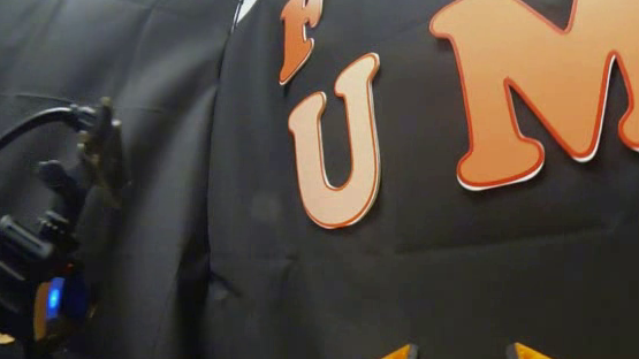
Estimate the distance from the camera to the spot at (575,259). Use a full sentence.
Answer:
The spot at (575,259) appears at a camera distance of 12.2 inches.
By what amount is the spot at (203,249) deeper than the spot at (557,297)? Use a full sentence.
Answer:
The spot at (203,249) is more remote from the camera than the spot at (557,297) by 27.4 inches.
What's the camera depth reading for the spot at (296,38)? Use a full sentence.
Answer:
Relative to the camera, the spot at (296,38) sits at a depth of 34.3 inches.
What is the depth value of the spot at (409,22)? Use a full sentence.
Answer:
Looking through the camera, the spot at (409,22) is about 21.2 inches away.
